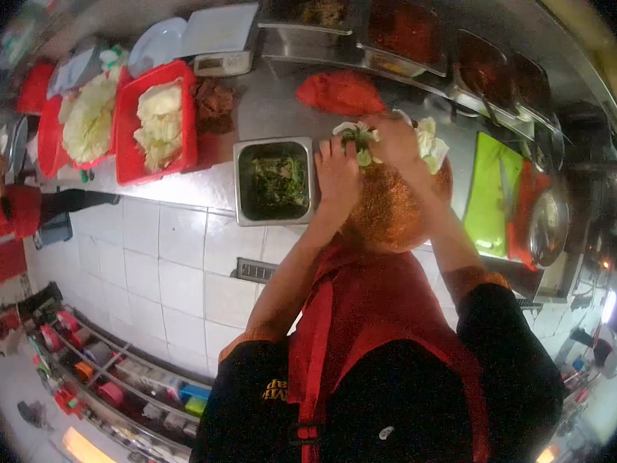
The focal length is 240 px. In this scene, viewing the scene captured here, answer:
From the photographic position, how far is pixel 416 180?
343mm

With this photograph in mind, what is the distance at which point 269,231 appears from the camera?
1479mm

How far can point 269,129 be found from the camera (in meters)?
0.538

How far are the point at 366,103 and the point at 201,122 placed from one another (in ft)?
1.316

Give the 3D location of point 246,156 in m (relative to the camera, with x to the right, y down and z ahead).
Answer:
(-0.145, -0.174, 0.521)

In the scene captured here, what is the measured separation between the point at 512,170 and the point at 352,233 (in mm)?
556

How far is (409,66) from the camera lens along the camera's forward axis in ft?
1.076

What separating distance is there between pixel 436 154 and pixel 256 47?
1.665 ft

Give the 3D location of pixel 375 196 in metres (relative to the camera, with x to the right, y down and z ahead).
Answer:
(0.153, -0.081, 0.529)

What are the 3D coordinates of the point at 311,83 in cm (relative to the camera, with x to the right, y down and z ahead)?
(0.6, -34.3, 47.7)

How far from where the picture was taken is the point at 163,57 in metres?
0.452

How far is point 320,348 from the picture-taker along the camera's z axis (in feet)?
0.817

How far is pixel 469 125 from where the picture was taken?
488 millimetres

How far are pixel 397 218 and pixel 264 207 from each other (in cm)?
31.2

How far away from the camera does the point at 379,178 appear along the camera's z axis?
0.526 metres

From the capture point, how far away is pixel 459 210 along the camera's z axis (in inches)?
21.53

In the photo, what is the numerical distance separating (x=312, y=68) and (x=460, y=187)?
0.480 m
